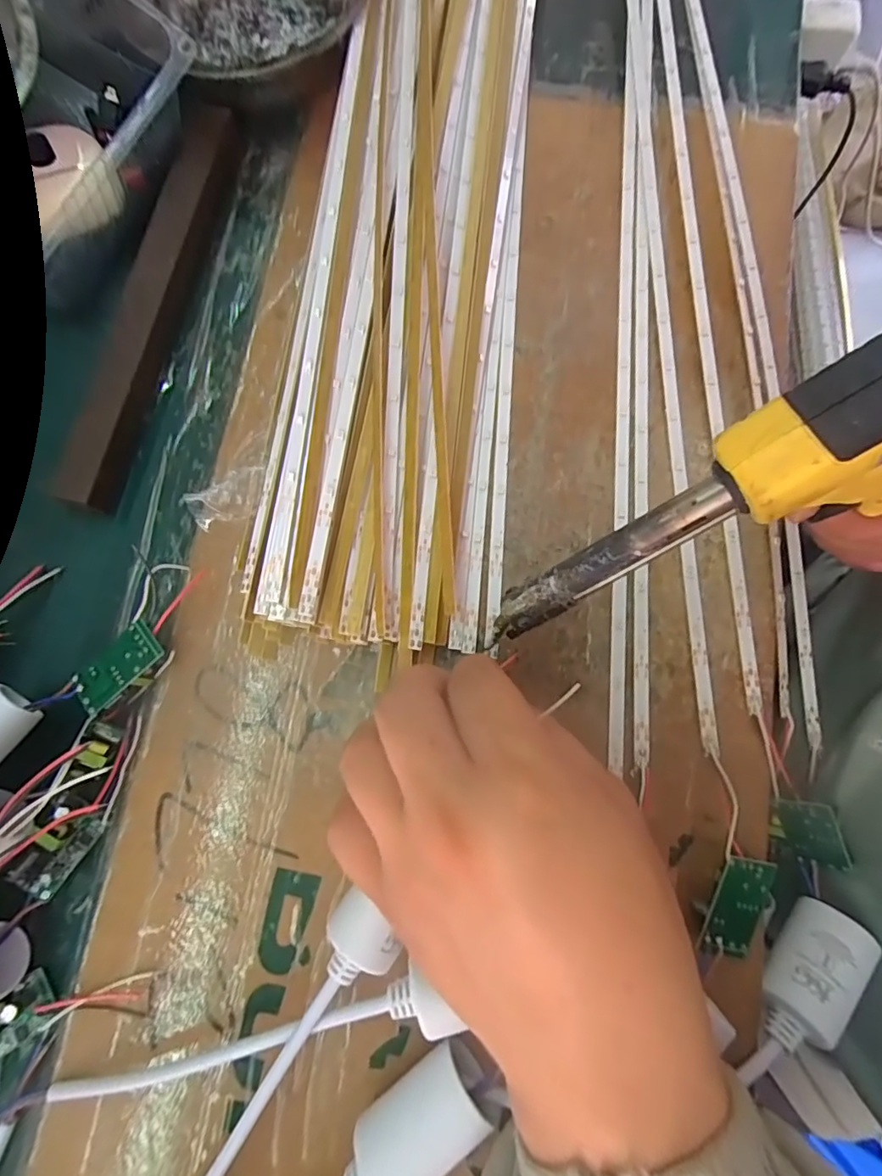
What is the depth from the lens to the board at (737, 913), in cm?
19.8
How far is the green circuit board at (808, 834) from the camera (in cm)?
22.0
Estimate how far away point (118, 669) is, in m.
0.22
